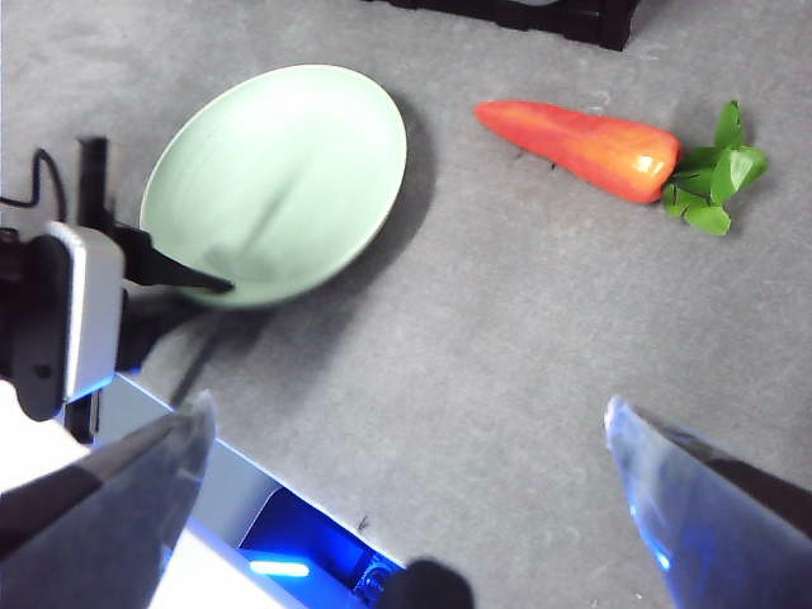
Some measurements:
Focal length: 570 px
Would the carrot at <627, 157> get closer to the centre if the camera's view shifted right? yes
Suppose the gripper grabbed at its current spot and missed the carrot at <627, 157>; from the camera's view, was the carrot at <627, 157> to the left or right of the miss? right
